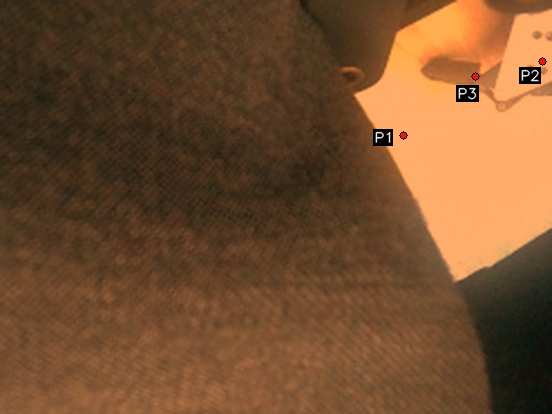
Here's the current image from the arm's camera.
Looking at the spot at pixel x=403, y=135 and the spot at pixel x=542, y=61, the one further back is the spot at pixel x=403, y=135.
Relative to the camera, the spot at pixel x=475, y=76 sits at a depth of 16.2 inches.
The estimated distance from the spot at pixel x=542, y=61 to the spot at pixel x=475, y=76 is 3.6 inches.
